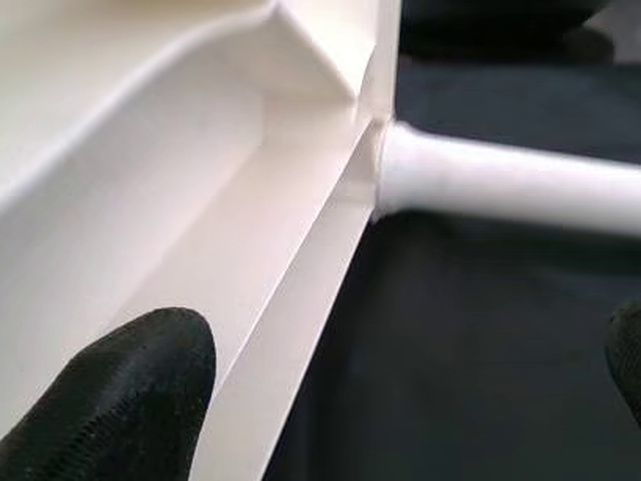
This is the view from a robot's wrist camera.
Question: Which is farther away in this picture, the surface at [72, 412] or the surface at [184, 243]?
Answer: surface at [184, 243]

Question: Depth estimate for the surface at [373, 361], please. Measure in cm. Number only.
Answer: 25.4

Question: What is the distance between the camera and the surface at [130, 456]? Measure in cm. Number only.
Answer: 7.1

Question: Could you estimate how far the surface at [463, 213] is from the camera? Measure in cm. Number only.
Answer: 33.7

